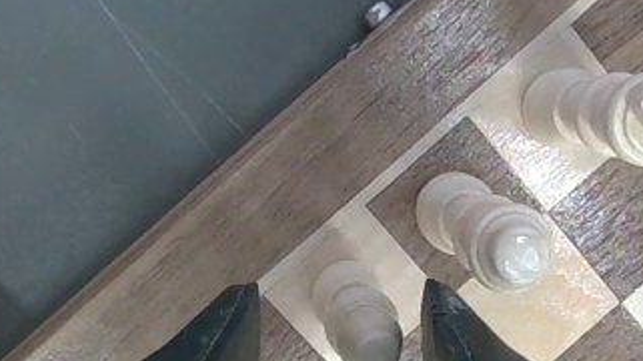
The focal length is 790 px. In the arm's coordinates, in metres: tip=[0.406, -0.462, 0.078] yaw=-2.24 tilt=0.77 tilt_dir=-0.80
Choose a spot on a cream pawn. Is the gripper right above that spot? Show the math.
Cream pawn: at (359, 317)
Where the gripper would land: (329, 286)
Error right in the image ≈ 0.004 m
Error up in the image ≈ -0.003 m
Image right, in the arm's axes = (cos(yaw), sin(yaw)) = (cos(-2.24), sin(-2.24)) = (-0.620, -0.784)
Image up, in the arm's axes = (-sin(yaw), cos(yaw)) = (0.784, -0.620)
Move = error right · image right + error up · image up = 0.004 · (-0.620, -0.784) + (-0.003) · (0.784, -0.620) = (-0.005, -0.001) m
Goal = tip + move = (0.406, -0.462) + (-0.005, -0.001) = (0.401, -0.463) m
Length of the move = √((-0.005)² + (-0.001)²) = 0.005 m
Lined up (within 0.02 m)? 0.005 < 0.02, so yes
